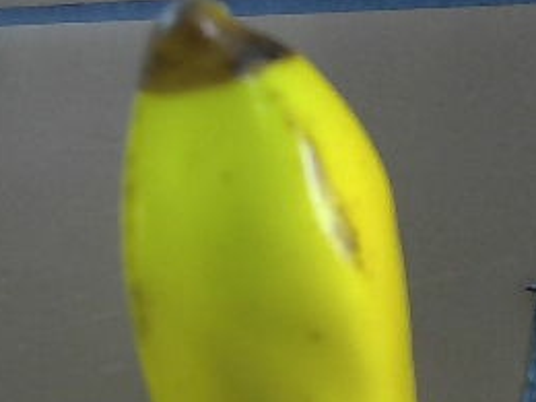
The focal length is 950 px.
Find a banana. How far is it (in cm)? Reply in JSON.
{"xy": [260, 240], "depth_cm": 10.0}
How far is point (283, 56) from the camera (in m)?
0.11
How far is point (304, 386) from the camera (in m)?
0.10
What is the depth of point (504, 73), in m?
0.36
